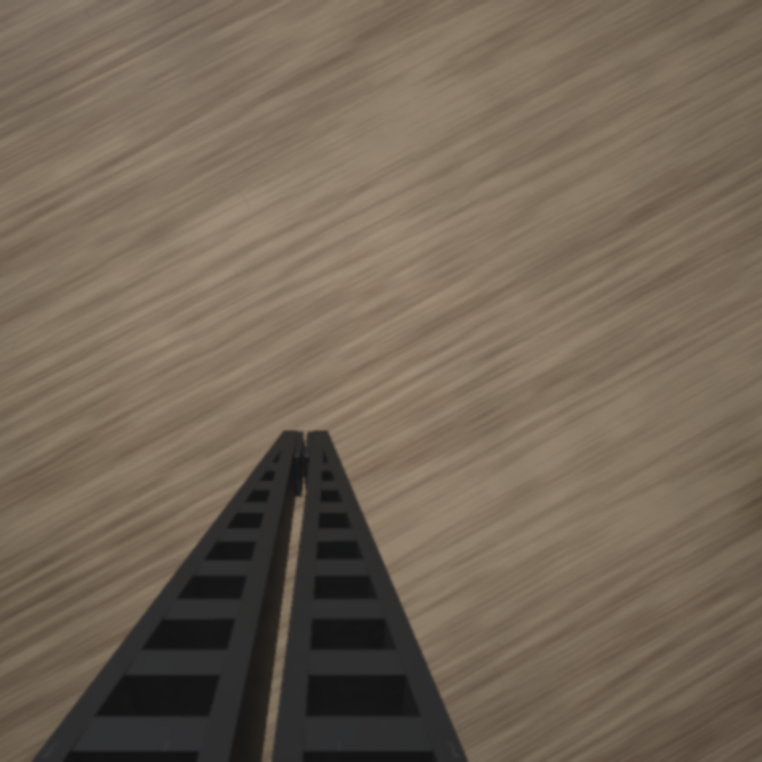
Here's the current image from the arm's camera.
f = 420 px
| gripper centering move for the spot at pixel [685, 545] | right 19.5 centimeters, down 9.4 centimeters |
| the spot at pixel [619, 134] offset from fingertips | right 16.2 centimeters, up 10.9 centimeters, forward 14.4 centimeters |
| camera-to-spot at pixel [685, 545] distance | 22.2 centimeters |
